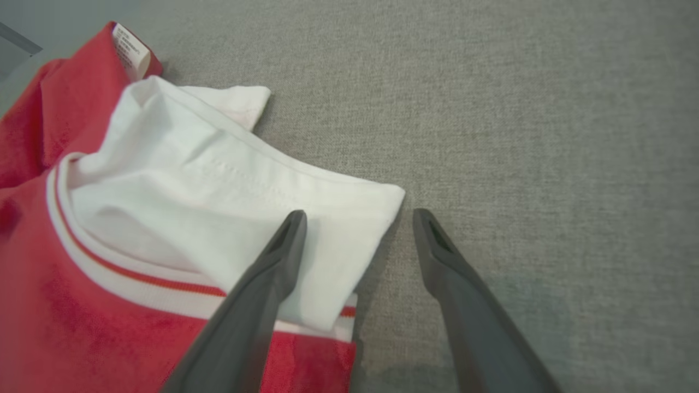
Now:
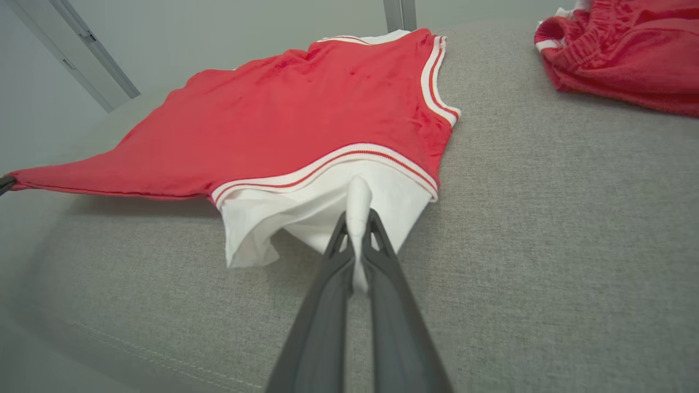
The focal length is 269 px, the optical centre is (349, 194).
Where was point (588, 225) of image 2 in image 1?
out of view
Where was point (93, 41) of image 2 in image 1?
out of view
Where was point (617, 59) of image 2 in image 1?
out of view
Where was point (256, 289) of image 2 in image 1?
out of view
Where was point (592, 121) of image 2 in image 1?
out of view
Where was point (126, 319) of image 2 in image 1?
out of view
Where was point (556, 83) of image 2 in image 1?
out of view
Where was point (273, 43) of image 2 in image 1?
out of view
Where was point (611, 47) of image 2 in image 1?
out of view
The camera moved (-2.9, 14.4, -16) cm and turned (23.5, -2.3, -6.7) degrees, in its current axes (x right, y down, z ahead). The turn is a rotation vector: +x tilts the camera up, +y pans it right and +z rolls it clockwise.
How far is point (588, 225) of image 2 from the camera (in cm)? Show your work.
In image 1: out of view, so can't triangulate
Depth ≈ 13.9 cm
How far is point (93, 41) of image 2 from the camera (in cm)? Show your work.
In image 1: out of view, so can't triangulate
Depth ≈ 77.7 cm
